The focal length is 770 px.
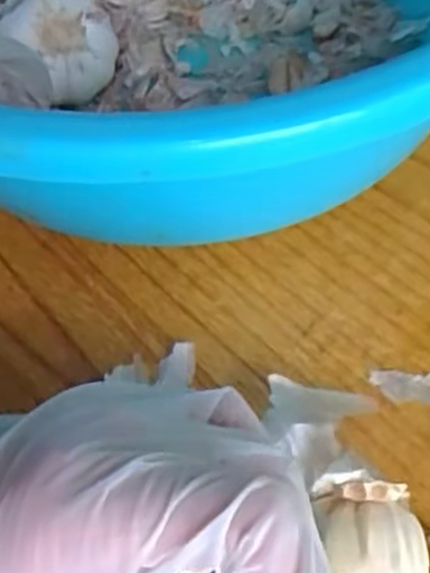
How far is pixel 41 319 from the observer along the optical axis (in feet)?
0.982

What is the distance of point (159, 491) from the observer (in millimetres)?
167

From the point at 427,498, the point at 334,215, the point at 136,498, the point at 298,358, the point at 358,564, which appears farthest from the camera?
the point at 334,215

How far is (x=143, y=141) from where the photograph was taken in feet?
0.629

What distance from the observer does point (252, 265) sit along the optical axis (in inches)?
12.11

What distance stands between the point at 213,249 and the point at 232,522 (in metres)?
0.163

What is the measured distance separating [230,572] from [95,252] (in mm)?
176

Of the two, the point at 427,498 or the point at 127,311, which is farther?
the point at 127,311

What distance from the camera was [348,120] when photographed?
0.197m

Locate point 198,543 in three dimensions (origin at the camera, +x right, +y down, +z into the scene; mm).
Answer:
(-3, 49, 162)

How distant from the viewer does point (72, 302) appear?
302mm

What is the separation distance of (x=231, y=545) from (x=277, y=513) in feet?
0.035

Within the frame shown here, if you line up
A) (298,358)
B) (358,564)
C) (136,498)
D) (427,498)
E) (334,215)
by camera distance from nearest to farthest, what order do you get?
(136,498)
(358,564)
(427,498)
(298,358)
(334,215)

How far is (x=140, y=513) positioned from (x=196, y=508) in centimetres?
1.2

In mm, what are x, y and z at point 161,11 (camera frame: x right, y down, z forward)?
(-27, -140, 377)

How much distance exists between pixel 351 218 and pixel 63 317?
0.121 metres

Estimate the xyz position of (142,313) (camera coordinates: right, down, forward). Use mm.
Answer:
(-27, 9, 298)

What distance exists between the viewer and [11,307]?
0.302 m

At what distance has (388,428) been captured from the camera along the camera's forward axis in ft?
0.884

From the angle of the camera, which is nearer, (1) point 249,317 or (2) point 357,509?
(2) point 357,509

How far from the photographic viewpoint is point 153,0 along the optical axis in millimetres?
383

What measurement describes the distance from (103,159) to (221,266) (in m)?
0.121

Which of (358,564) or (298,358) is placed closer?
(358,564)
